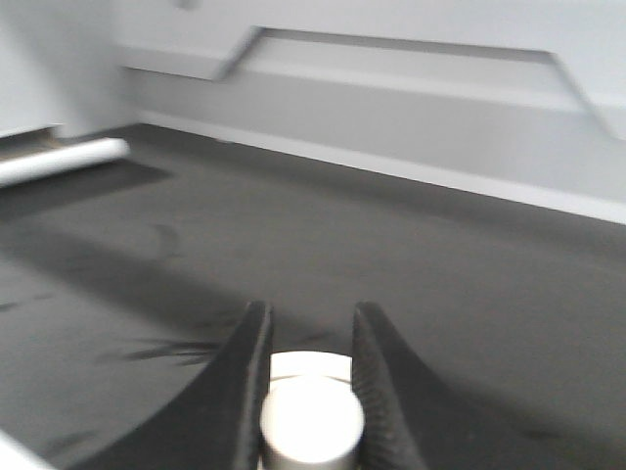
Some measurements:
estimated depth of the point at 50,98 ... 96.9 cm
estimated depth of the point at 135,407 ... 36.1 cm
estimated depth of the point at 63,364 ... 39.9 cm
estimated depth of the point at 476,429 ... 6.9 cm
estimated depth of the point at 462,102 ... 78.8 cm
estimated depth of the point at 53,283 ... 50.9 cm
